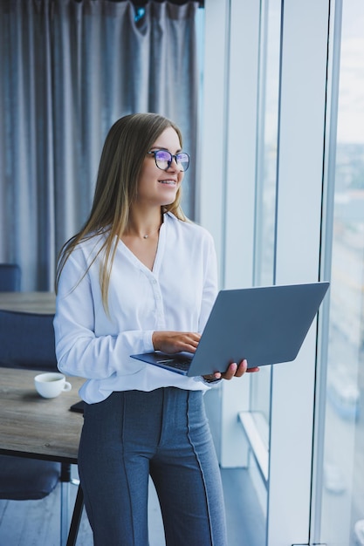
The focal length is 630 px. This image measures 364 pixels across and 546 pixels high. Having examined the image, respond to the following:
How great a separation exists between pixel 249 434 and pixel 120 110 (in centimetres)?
259

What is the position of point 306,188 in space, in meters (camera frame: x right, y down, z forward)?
(0.37, -0.25, 1.87)

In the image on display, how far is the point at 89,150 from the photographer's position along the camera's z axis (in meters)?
4.49

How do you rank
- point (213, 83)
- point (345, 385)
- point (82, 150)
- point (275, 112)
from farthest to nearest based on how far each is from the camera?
point (82, 150)
point (213, 83)
point (275, 112)
point (345, 385)

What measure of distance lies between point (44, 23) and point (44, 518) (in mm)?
3244

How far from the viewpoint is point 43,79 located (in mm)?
4410

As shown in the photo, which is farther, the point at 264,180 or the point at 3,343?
the point at 264,180

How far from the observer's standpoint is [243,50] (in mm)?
3137

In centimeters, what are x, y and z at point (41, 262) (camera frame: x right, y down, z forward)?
(-101, -8, 458)

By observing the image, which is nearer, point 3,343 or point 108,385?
point 108,385

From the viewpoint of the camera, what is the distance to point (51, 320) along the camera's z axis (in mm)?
2285

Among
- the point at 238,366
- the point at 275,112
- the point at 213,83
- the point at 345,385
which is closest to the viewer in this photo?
the point at 238,366

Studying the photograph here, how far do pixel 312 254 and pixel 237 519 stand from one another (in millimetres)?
1342

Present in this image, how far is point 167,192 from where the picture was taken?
4.76 ft

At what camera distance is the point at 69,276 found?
1.40 meters

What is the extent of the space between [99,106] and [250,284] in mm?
1953

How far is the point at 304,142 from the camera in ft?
6.05

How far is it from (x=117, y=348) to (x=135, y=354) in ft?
0.14

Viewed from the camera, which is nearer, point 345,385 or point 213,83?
point 345,385

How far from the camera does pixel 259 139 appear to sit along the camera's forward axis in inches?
123

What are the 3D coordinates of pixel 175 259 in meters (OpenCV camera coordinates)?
(-0.02, -0.03, 1.47)

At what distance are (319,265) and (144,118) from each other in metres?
0.74

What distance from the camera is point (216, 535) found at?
1.40 m
